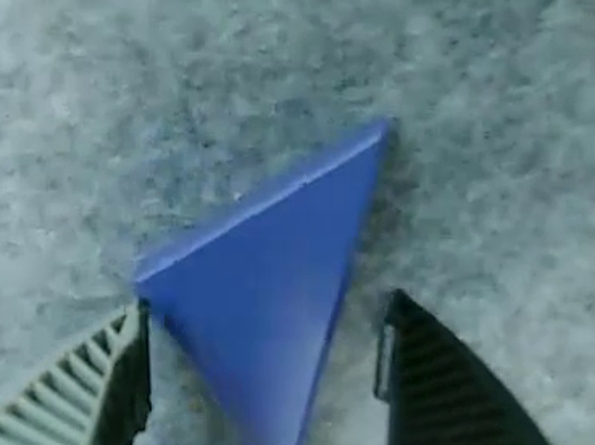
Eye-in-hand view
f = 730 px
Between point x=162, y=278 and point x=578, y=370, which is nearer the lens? Point x=162, y=278
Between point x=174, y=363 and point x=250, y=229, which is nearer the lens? Point x=250, y=229
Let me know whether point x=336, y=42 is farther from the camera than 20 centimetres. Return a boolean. False
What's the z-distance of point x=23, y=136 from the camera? About 14.0 centimetres
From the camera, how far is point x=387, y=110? About 14.1 centimetres
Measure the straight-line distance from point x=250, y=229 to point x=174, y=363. About 4.7 centimetres
